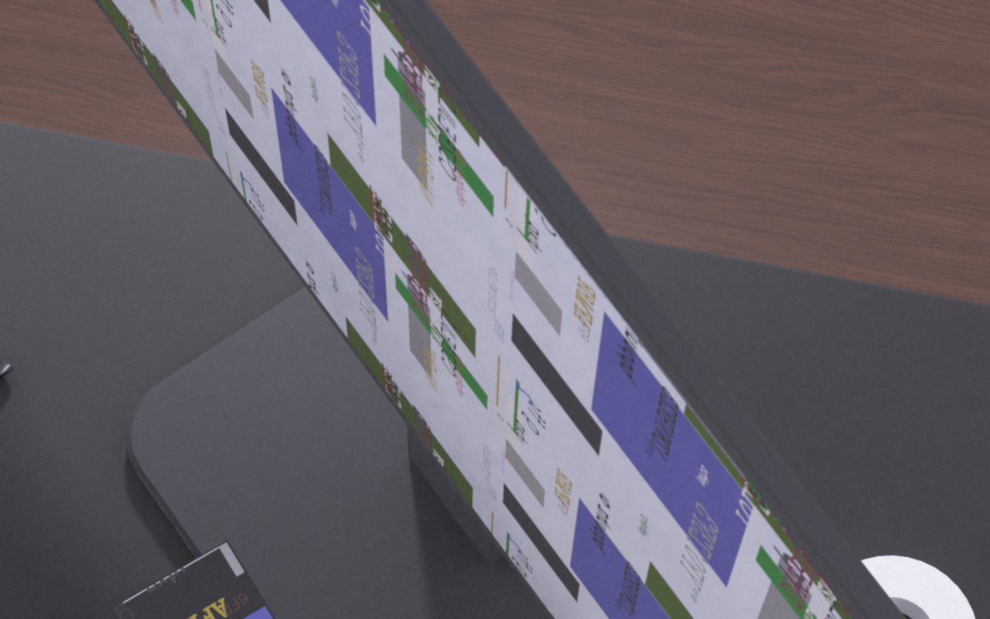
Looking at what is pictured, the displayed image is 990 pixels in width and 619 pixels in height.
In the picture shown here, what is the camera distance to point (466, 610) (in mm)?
1188

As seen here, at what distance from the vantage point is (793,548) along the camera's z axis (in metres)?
0.745

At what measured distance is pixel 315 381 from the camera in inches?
47.98

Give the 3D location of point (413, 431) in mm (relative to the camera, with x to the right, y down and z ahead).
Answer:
(-29, 44, 1110)

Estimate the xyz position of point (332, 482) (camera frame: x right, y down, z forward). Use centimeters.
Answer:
(-6.4, 6.8, 120.5)

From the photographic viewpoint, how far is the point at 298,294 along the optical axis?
123.2 centimetres

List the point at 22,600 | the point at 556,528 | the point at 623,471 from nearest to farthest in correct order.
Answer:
the point at 623,471 → the point at 556,528 → the point at 22,600

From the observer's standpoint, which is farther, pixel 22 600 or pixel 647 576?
pixel 22 600

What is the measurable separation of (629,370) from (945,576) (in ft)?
1.430

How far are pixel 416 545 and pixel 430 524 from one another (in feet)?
0.033

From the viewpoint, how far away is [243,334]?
4.019 ft

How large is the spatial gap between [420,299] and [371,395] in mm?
261

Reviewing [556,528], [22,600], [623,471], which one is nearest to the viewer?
[623,471]

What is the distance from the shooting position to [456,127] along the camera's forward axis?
31.17 inches

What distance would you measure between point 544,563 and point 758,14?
4.086ft

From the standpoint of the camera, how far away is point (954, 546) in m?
1.209

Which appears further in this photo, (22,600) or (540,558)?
(22,600)

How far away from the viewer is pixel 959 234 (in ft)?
7.133

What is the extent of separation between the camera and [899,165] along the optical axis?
86.28 inches

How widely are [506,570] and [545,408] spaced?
1.011 feet

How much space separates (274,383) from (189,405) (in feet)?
0.115

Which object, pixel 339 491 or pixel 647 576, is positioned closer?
pixel 647 576

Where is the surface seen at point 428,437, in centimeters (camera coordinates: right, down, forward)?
(-2.4, 4.5, 108.8)
